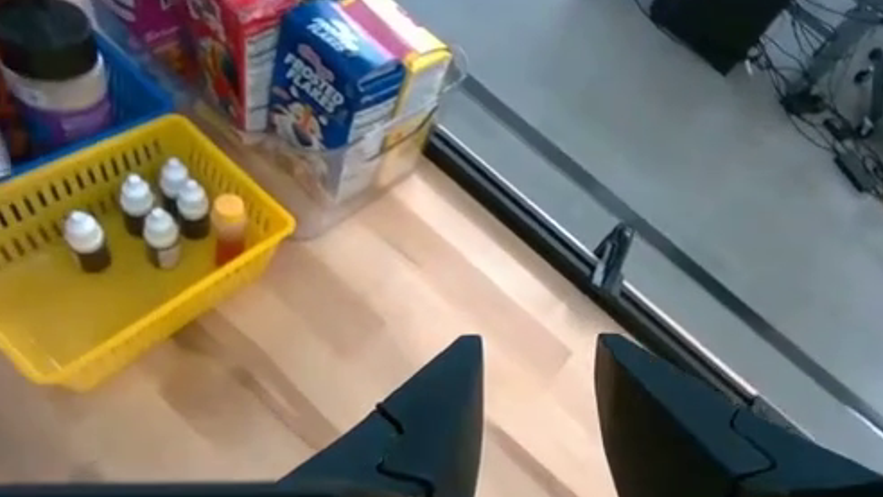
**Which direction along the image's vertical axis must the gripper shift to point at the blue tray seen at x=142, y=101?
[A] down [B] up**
B

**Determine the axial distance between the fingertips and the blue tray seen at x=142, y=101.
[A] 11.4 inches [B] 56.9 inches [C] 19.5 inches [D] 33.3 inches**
A

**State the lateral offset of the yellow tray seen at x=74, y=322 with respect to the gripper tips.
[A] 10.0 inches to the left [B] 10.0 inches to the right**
A

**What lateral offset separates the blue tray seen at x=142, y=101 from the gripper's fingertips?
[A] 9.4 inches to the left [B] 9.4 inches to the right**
A

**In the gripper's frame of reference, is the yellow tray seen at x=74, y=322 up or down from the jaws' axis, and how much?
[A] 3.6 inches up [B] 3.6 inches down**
B

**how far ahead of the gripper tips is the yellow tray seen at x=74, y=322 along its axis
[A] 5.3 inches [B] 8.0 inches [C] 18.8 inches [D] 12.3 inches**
B

